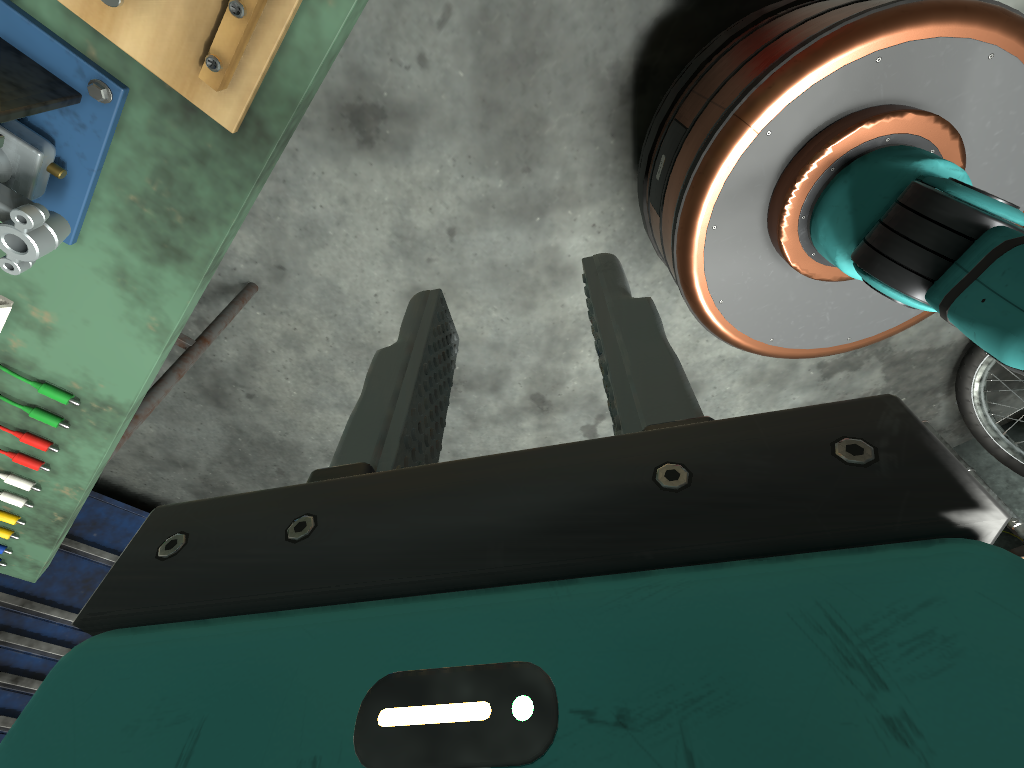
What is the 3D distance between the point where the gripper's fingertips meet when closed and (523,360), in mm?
1390

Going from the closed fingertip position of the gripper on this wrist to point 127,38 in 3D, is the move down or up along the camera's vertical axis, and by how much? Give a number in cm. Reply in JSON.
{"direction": "up", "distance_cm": 19.3}

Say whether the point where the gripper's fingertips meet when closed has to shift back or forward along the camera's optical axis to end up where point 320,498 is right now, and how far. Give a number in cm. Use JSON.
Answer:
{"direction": "back", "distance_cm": 8.0}

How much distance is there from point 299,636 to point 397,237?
4.366 feet

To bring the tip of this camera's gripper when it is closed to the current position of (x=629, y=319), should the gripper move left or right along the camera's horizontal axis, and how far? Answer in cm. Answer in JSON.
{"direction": "right", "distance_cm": 2.5}

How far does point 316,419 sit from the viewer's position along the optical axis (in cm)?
171.4

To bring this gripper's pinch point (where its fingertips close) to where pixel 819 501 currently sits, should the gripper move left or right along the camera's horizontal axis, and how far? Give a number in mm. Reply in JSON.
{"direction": "right", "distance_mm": 32}

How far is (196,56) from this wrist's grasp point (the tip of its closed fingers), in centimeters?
31.9

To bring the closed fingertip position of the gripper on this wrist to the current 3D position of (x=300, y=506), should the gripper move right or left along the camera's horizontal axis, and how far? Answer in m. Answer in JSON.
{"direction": "left", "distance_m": 0.032}

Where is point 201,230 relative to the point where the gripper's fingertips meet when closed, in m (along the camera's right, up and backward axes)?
(-0.255, 0.099, -0.240)

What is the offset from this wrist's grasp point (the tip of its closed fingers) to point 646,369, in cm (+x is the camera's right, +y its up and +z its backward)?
(2.5, -2.3, 5.6)

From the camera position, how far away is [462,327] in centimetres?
146.2

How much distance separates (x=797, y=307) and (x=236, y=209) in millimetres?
923

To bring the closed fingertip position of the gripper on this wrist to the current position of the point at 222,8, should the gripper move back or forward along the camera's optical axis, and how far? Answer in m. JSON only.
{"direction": "forward", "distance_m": 0.143}

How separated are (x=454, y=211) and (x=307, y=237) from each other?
407 millimetres

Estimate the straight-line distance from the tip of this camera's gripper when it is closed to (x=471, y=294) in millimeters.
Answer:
1267

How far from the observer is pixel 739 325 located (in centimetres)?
93.3

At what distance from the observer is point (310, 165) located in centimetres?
117.1

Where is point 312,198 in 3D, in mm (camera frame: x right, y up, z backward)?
(-509, 473, -1221)

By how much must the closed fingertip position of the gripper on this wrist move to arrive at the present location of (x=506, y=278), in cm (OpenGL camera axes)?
(-1.7, 27.3, -120.6)
